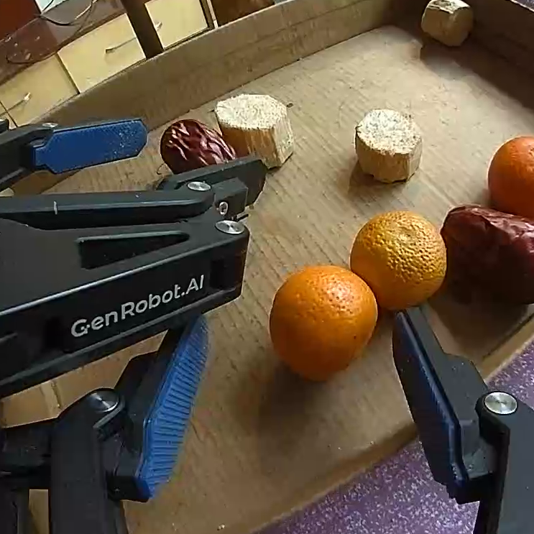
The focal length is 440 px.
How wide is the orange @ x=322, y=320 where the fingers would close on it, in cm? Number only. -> 3.1
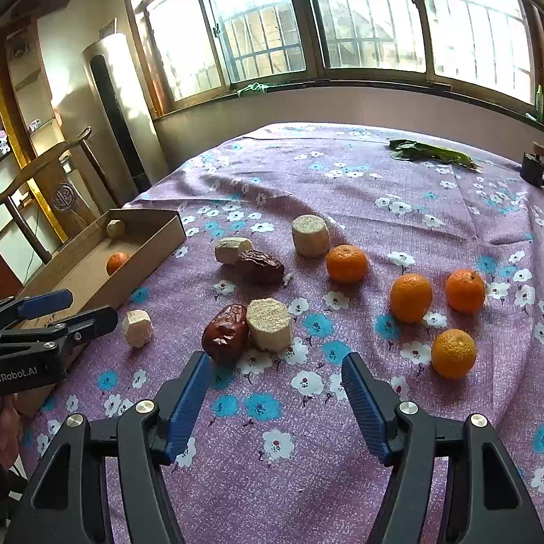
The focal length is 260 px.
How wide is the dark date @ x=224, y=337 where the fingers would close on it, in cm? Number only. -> 3.0
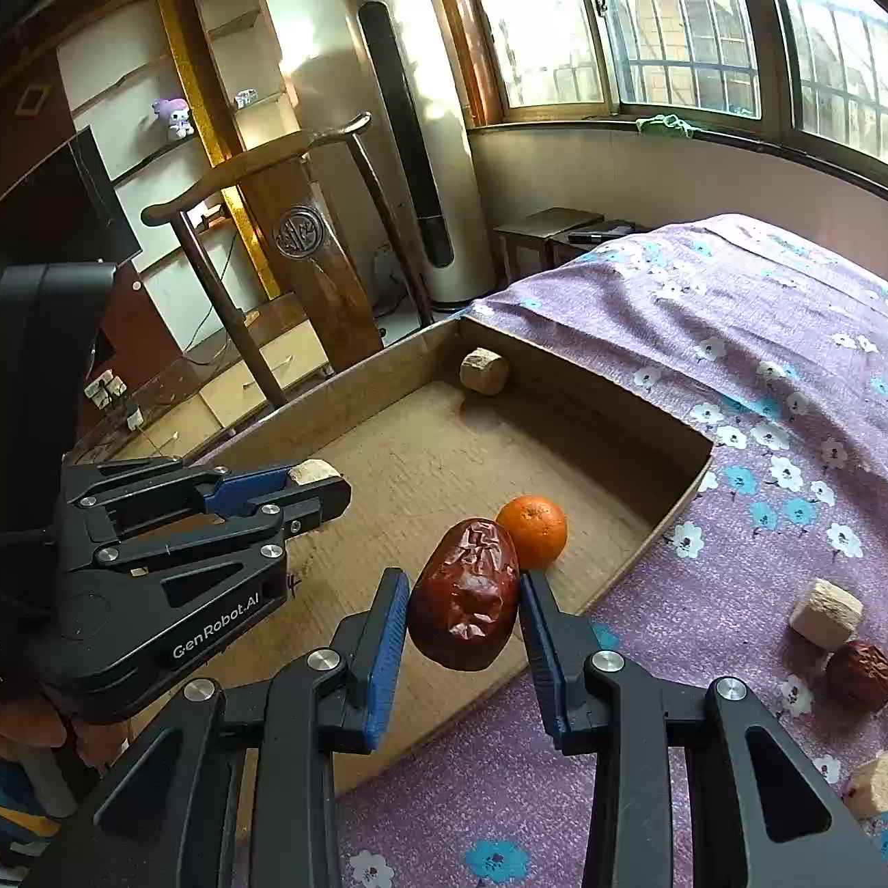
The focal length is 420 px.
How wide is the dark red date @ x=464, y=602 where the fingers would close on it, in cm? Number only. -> 3.0
